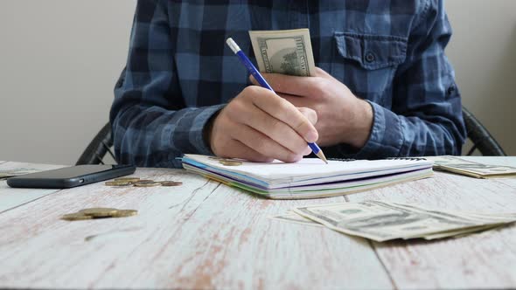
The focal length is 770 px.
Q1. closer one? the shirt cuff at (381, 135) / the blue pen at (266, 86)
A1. The blue pen.

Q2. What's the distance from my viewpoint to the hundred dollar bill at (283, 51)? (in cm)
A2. About 79.4 cm.

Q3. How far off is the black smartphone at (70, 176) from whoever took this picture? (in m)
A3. About 0.718 m.

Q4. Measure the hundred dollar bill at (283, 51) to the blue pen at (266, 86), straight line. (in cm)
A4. About 4.2 cm.

